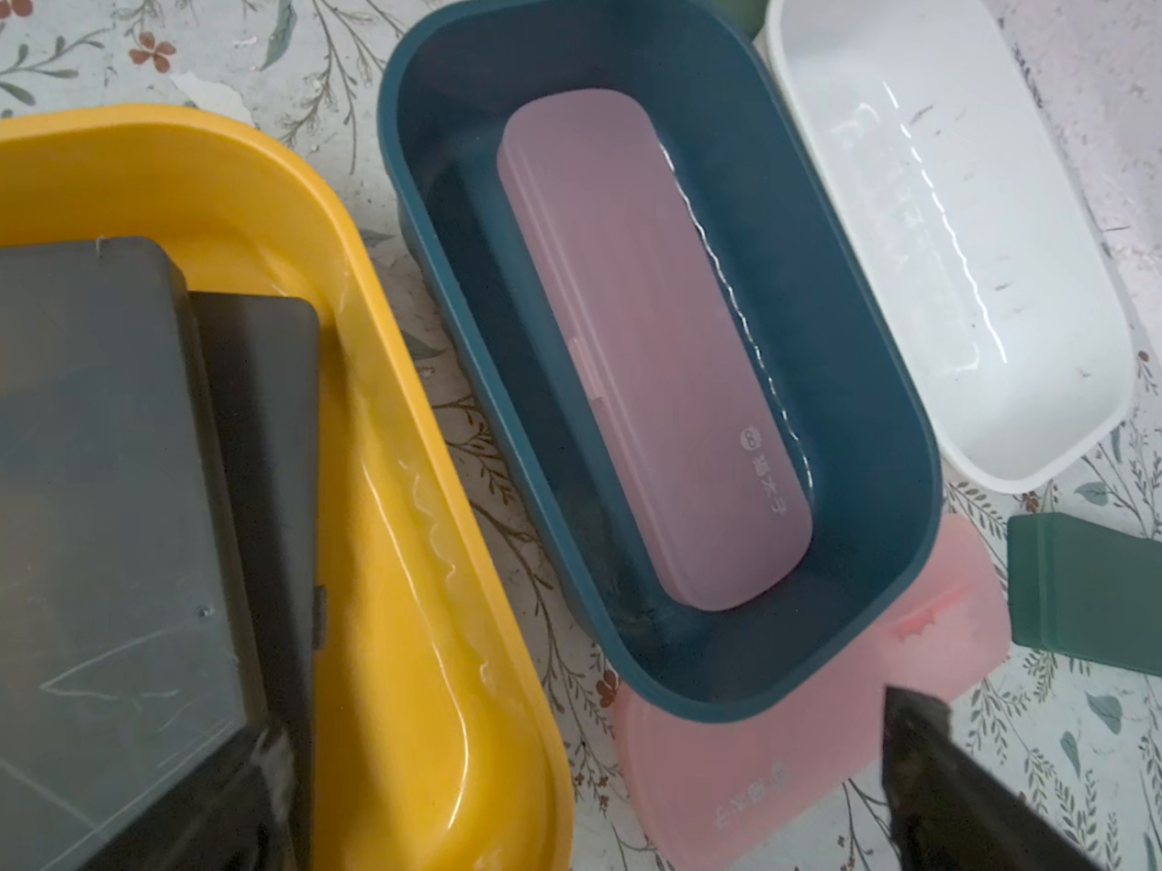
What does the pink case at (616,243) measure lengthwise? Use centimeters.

22 centimeters

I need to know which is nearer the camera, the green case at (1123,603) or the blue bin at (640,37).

the blue bin

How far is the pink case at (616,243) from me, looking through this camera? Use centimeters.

27 centimeters

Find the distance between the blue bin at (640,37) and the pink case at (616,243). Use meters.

0.08 meters

